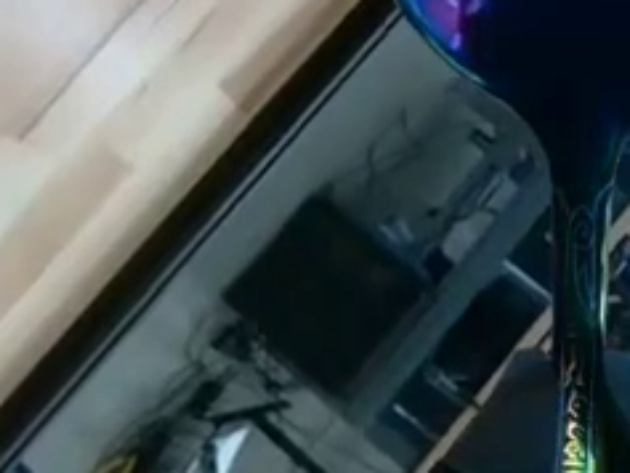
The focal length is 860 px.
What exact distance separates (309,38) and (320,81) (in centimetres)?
2.4

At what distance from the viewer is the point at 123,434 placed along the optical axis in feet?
9.057

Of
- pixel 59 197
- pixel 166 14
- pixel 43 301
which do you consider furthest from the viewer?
pixel 43 301

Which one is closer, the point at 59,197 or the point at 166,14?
the point at 166,14

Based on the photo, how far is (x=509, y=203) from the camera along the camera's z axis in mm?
3023

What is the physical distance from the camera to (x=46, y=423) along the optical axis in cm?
50.3

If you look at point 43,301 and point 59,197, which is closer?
point 59,197

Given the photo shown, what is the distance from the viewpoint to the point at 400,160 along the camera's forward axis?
10.738 ft

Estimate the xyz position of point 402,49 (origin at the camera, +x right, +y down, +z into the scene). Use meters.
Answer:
(0.275, -0.574, 2.680)

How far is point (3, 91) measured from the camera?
1.133ft

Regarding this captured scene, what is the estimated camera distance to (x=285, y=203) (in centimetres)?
282.1

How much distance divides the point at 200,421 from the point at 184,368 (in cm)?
18.5

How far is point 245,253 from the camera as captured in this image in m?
2.844

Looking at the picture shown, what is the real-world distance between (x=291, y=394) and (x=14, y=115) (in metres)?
2.794

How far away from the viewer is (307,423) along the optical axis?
3.124 m

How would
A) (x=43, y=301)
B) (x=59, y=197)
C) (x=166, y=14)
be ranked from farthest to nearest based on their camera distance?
(x=43, y=301)
(x=59, y=197)
(x=166, y=14)

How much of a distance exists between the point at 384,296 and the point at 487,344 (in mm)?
516

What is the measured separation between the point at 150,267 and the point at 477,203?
2.930 m

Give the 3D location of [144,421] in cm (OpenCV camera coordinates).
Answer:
(-49.6, 56.3, 279.5)

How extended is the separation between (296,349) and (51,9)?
258.6 cm

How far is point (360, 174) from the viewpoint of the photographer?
3089mm

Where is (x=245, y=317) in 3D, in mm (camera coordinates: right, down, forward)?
(-209, 265, 2938)

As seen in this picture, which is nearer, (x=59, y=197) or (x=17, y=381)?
(x=59, y=197)
